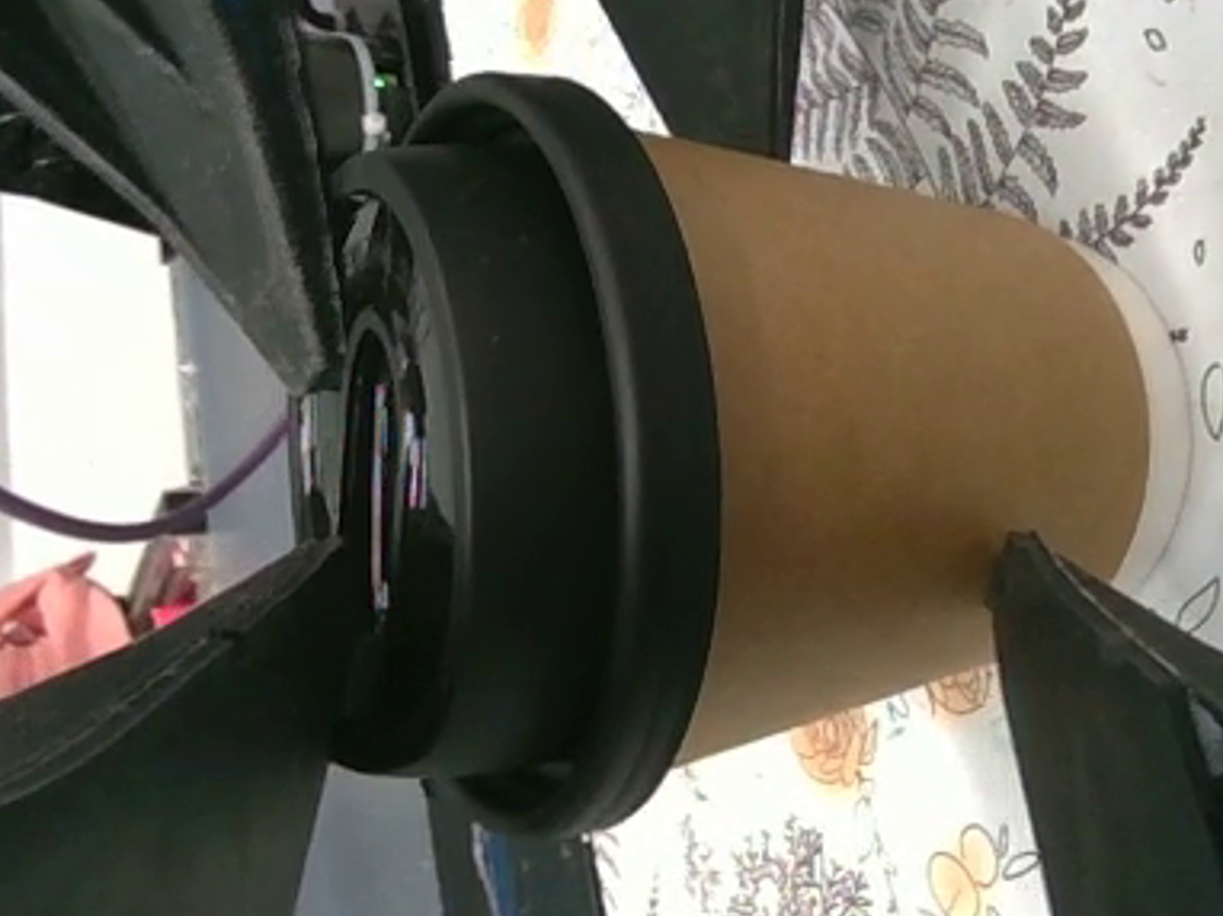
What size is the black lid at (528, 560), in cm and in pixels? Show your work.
True size ≈ 8.0 cm
Edges: (528, 78), (528, 827)
Size in pixels = 827 - 78 = 749 px
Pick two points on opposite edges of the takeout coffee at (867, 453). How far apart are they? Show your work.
True size ≈ 11.2 cm
Edges: (347, 453), (1182, 453)
Size in pixels = 1182 - 347 = 835 px
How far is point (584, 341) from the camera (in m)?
0.12
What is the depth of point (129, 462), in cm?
223.7
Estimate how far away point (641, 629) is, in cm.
11.9
